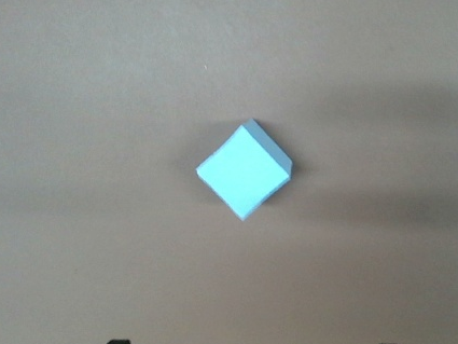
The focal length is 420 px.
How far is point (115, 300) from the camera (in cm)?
47.7
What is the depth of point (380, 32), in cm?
37.6
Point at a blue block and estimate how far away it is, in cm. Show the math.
Pixel: (244, 169)
Edges: (223, 144), (270, 195)
Size in pixels = √((270 − 223)² + (195 − 144)²) = 69 px
True size ≈ 5.9 cm
Distance = focal length × true size / size in pixels = 420 × 5.9 / 69 = 35.9 cm
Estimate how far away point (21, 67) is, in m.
0.41
